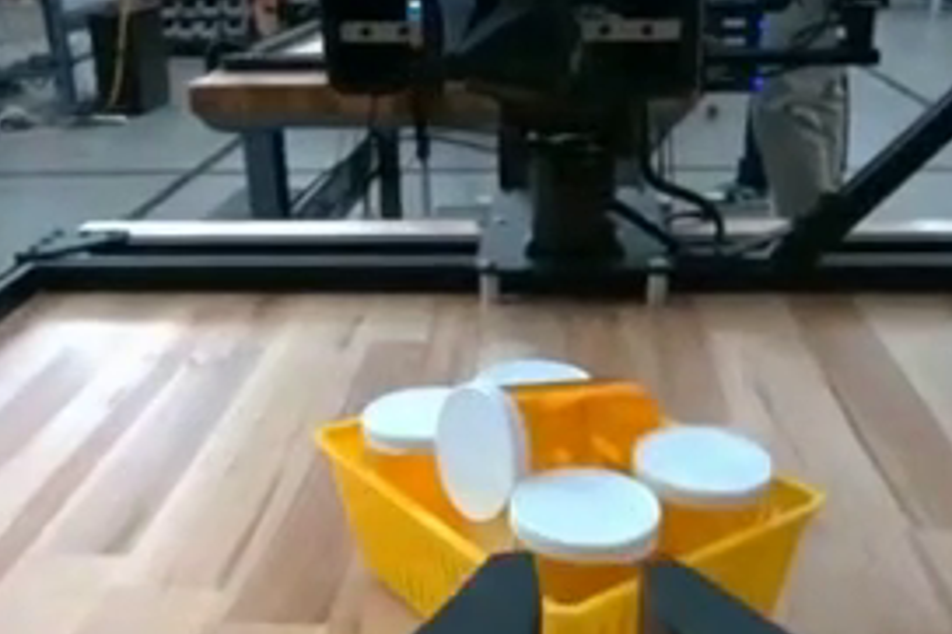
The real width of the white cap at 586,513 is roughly 1.7 inches.
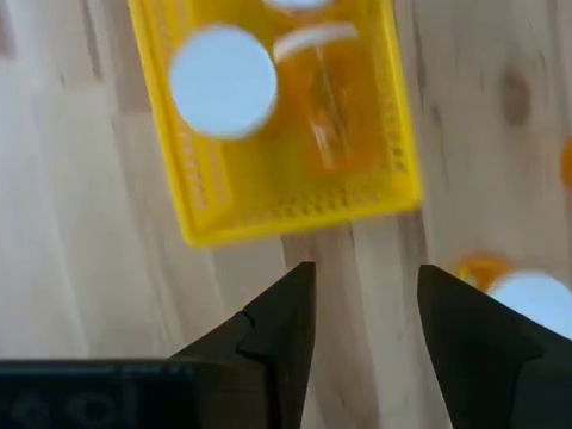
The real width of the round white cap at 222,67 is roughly 1.7 inches.
